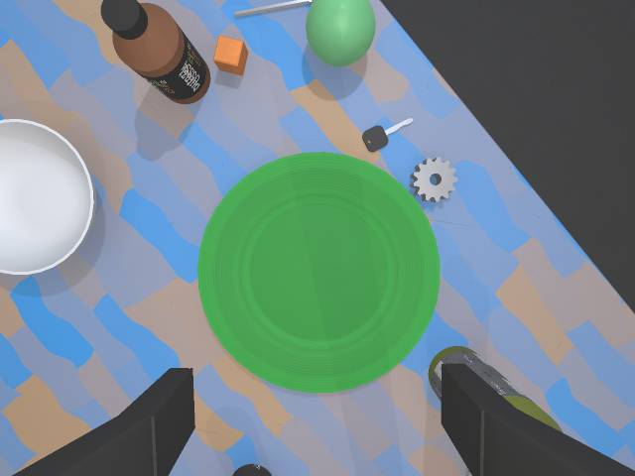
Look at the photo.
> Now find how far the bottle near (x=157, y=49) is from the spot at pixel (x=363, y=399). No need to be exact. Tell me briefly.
The distance is about 41 centimetres.
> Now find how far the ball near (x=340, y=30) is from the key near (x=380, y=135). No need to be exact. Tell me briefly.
The distance is about 11 centimetres.
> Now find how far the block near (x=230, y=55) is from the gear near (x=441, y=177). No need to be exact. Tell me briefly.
The distance is about 26 centimetres.
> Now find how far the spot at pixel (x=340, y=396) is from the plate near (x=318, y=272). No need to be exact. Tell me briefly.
The distance is about 15 centimetres.
